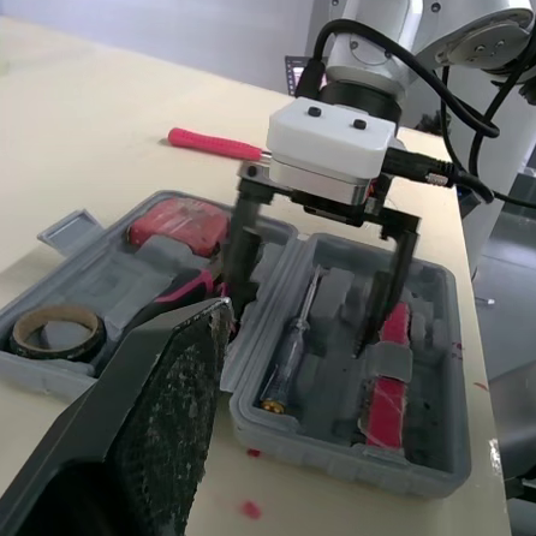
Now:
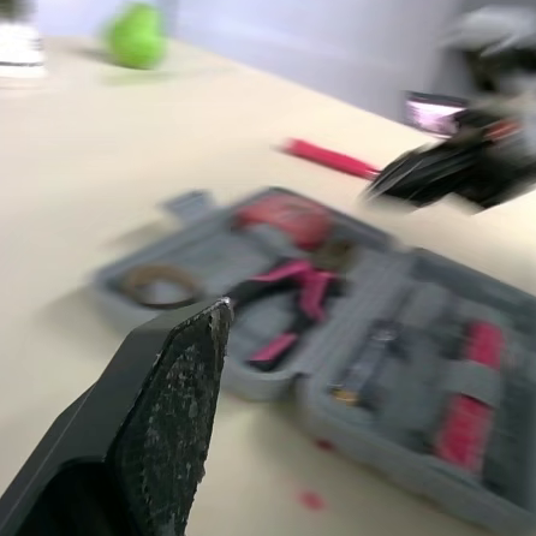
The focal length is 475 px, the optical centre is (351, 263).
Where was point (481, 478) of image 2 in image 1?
[406, 451]
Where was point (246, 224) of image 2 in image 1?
[138, 239]
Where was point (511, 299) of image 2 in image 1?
[411, 270]
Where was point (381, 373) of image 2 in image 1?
[301, 370]
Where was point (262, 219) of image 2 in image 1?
[154, 230]
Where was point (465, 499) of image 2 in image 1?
[395, 475]
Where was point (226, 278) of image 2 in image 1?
[127, 306]
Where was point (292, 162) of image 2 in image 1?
[176, 158]
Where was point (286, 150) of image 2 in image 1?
[167, 144]
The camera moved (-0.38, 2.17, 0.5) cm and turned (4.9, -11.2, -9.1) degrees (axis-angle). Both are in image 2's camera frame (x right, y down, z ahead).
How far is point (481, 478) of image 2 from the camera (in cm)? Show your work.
Match in image 1: (406, 451)
Lens distortion: small
Without the rotation = (406, 451) rotated by (-4.9, 11.2, 9.1) degrees = (470, 523)
Parallax in y = 523 − 478 = 45 px
Pixels from centre = 523 − 263 = 260 px
Depth = (focal length × move down − pixels from centre × move ahead) ÷ parallax = (475 × 2.17 − 260 × 0.5) ÷ 45 = (1030.75 − 130) ÷ 45 = 900.75 ÷ 45 = 20.0 cm
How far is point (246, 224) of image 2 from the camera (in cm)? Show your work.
Match in image 1: (138, 239)
Lens distortion: small
Without the rotation = (138, 239) rotated by (-4.9, 11.2, 9.1) degrees = (245, 256)
Parallax in y = 256 − 224 = 32 px
Pixels from centre = 256 − 263 = -7 px
Depth = (focal length × move down − pixels from centre × move ahead) ÷ parallax = (475 × 2.17 − (-7) × 0.5) ÷ 32 = (1030.75 − (-3.5)) ÷ 32 = 1034.25 ÷ 32 = 32.3 cm
